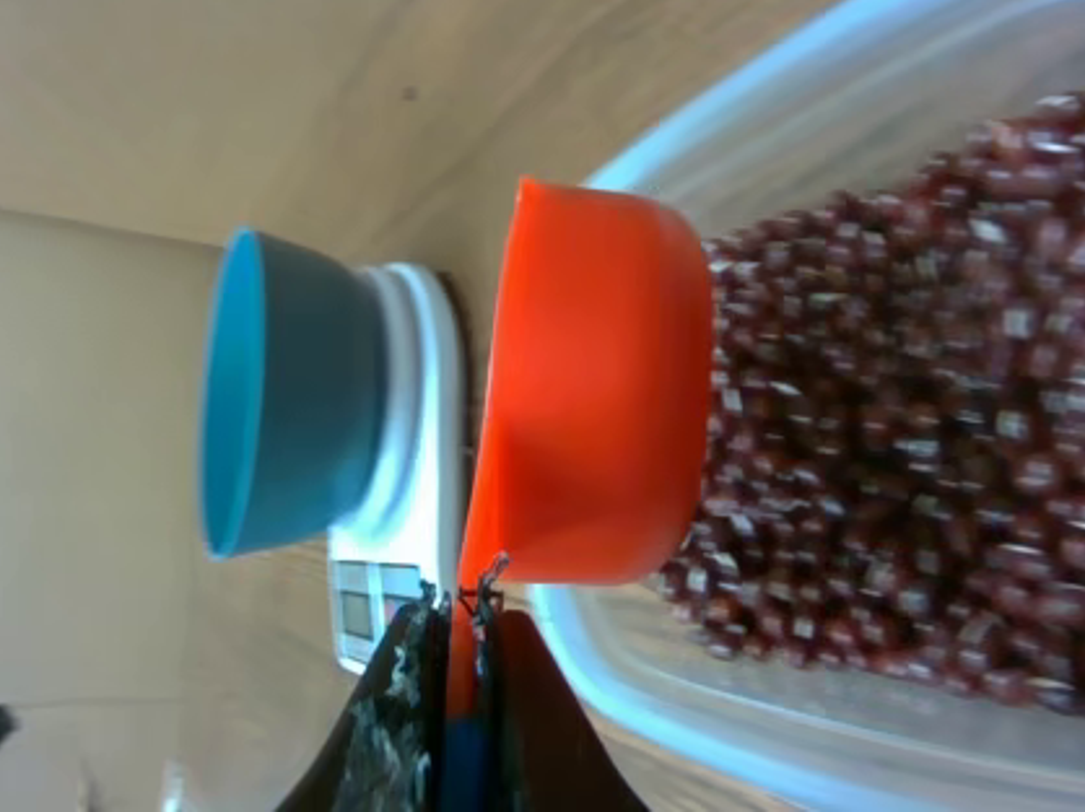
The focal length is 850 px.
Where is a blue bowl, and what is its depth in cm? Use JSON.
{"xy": [294, 372], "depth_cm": 36.2}
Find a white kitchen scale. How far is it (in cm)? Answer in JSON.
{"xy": [393, 543], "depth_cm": 41.4}
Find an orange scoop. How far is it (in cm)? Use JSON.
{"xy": [600, 367], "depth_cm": 10.8}
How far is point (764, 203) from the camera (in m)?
0.18
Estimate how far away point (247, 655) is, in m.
0.78
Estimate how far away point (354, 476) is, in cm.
39.3
